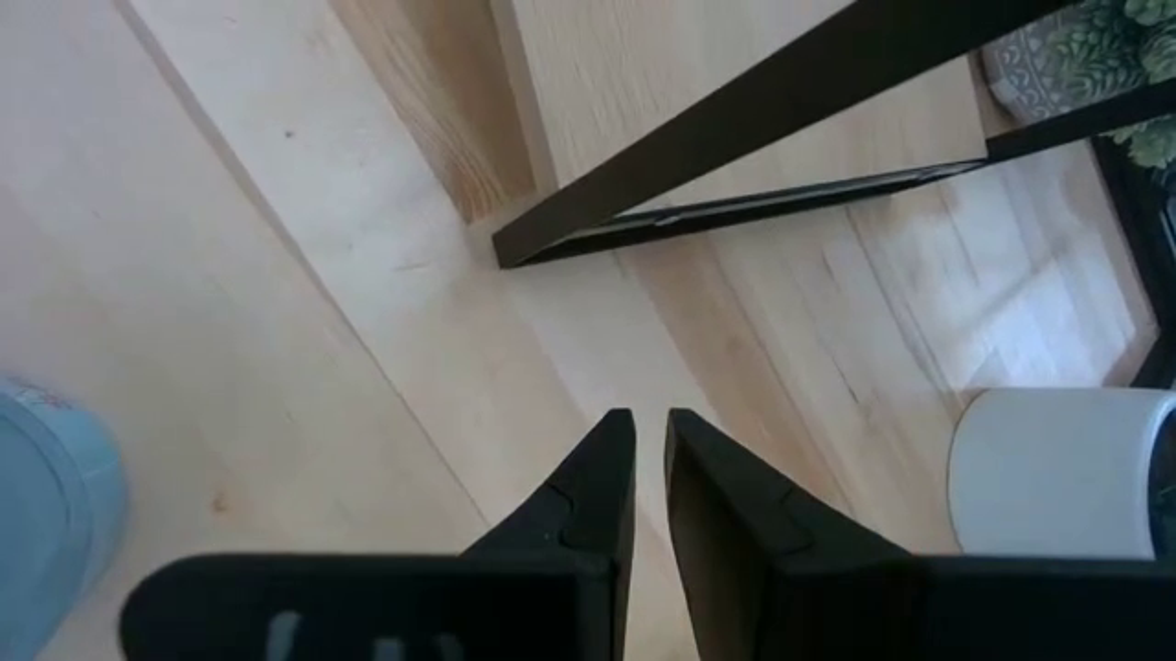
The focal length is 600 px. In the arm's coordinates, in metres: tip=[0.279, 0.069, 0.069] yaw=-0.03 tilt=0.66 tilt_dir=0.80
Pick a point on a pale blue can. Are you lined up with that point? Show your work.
Pale blue can: pixel (45, 505)
Where the gripper would land, going straight down: (503, 419)
Gap right in the picture ~ -0.098 m
Gap up in the picture ~ -0.014 m
Picture right, in the arm's axes = (cos(yaw), sin(yaw)) = (cos(-0.03), sin(-0.03)) = (1.000, -0.030)
Picture up, in the arm's axes = (-sin(yaw), cos(yaw)) = (0.030, 1.000)
Move = gap right * picture right + gap up * picture up = -0.098 * (1.000, -0.030) + (-0.014) * (0.030, 1.000) = (-0.098, -0.011) m
New position = tip + move = (0.279, 0.069) + (-0.098, -0.011) = (0.181, 0.058) m
Length of the move = sqrt((-0.098)**2 + (-0.011)**2) = 0.099 m
Lined up (within 0.02 m)? 0.099 >= 0.02, so no
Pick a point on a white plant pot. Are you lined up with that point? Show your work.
White plant pot: pixel (1064, 467)
Where the gripper would land, going straight down: (503, 419)
Gap right in the picture ~ 0.227 m
Gap up in the picture ~ -0.022 m
Picture right, in the arm's axes = (cos(yaw), sin(yaw)) = (cos(-0.03), sin(-0.03)) = (1.000, -0.030)
Picture up, in the arm's axes = (-sin(yaw), cos(yaw)) = (0.030, 1.000)
Move = gap right * picture right + gap up * picture up = 0.227 * (1.000, -0.030) + (-0.022) * (0.030, 1.000) = (0.226, -0.029) m
New position = tip + move = (0.279, 0.069) + (0.226, -0.029) = (0.505, 0.040) m
Length of the move = sqrt(0.226**2 + (-0.029)**2) = 0.228 m
Lined up (within 0.02 m)? 0.228 >= 0.02, so no
